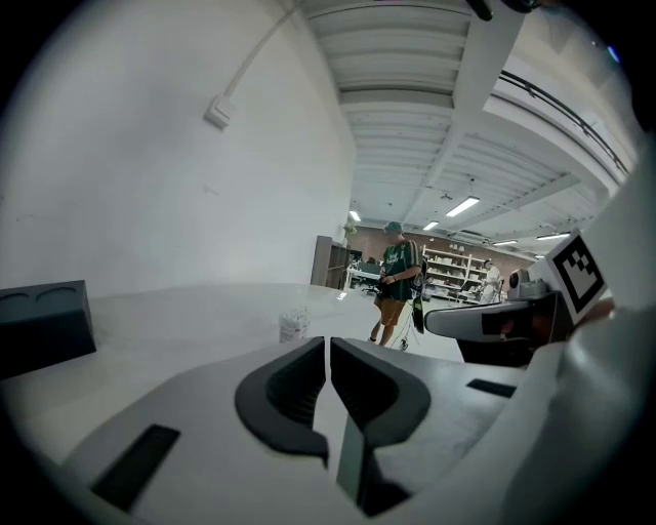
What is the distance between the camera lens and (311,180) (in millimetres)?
1024

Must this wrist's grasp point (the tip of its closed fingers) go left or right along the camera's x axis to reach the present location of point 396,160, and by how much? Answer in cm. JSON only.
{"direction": "right", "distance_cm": 118.3}

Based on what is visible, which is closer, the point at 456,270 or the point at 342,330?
the point at 342,330

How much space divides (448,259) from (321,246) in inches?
183.63

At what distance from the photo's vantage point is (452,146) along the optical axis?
1358 mm

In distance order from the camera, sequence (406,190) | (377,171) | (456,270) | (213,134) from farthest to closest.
(456,270)
(406,190)
(377,171)
(213,134)

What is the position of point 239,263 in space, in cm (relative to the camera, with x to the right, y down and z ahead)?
(-36.3, 0.4, 59.1)

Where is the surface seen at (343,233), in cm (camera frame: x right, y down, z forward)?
(24.3, -41.4, 217.5)

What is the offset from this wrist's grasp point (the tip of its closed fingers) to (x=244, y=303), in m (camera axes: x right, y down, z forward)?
(-0.249, 0.067, 0.304)

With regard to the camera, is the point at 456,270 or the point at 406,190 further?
the point at 456,270

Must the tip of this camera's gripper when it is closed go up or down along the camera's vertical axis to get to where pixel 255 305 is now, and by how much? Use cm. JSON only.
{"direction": "down", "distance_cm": 7.2}

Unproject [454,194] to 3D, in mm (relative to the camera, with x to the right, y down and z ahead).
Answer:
(2721, -1449, 2587)

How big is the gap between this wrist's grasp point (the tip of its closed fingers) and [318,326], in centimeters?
27.6

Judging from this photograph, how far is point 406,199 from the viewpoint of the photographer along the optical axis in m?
3.56

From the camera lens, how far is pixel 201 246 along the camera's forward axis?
42.3 cm

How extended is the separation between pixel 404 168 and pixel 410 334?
3.01 m

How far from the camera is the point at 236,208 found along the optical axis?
527 mm

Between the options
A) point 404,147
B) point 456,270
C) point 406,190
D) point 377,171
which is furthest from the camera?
point 456,270

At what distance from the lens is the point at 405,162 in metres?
2.23

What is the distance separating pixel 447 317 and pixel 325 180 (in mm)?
1369

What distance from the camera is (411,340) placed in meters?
2.21

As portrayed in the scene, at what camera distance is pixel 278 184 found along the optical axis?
0.72 meters

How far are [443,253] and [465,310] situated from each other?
5.27 metres

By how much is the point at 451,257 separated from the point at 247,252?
17.705 ft

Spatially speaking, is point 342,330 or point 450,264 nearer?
point 342,330

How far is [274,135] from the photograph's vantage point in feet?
1.94

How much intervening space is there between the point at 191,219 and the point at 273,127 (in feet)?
1.85
